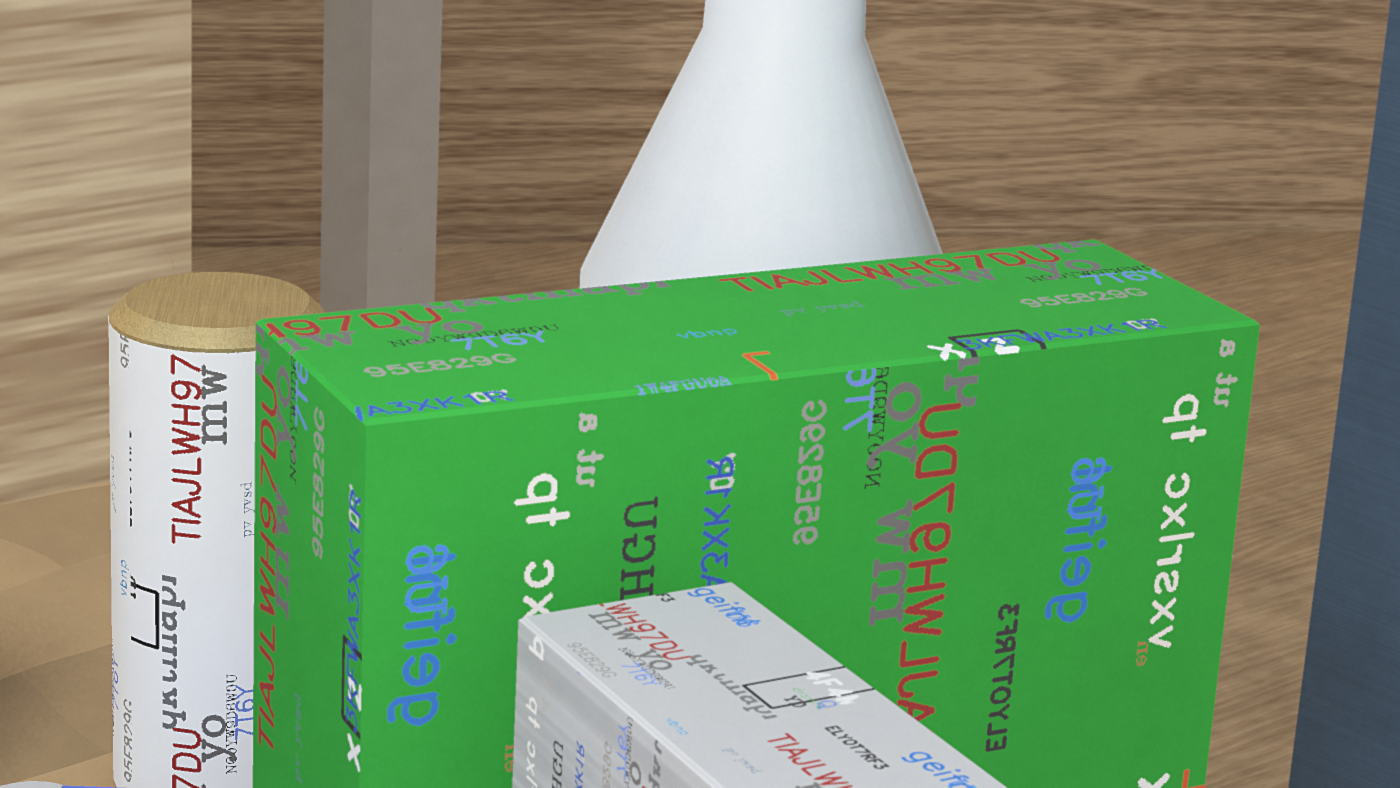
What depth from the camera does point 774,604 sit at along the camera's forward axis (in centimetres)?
52.6

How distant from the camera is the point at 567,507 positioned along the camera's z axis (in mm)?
501

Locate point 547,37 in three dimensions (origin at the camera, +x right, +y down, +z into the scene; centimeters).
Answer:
(-16.9, -39.6, 343.2)

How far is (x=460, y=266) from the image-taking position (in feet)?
11.185

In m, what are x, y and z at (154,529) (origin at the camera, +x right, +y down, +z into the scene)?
(-0.133, 0.033, 0.757)

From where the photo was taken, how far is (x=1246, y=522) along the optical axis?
2.802 m

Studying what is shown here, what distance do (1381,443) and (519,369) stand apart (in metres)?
1.440

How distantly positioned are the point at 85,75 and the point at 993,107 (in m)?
2.534

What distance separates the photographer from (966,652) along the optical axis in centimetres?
54.8

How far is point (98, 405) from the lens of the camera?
1.163m

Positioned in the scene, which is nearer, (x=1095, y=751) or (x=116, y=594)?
(x=1095, y=751)

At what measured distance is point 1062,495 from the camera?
0.546 metres

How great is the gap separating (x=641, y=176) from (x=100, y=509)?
42.3 centimetres

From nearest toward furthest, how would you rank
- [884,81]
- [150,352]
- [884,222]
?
1. [884,222]
2. [150,352]
3. [884,81]

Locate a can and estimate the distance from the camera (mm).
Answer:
(185, 524), 753 mm

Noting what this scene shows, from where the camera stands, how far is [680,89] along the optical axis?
606mm

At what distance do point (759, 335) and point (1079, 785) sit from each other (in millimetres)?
109

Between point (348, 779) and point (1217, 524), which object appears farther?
point (1217, 524)
